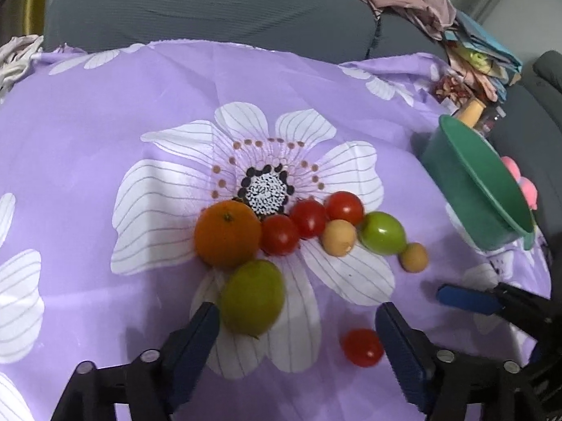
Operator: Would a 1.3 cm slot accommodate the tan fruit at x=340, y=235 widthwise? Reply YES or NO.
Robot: NO
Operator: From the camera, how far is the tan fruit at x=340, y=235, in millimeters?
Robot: 177 mm
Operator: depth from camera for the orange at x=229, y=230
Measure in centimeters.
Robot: 13.8 cm
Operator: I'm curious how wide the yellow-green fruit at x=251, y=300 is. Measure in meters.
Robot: 0.033 m
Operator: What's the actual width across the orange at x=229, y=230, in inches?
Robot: 1.6 in
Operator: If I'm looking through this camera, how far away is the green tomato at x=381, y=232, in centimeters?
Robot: 18.8 cm
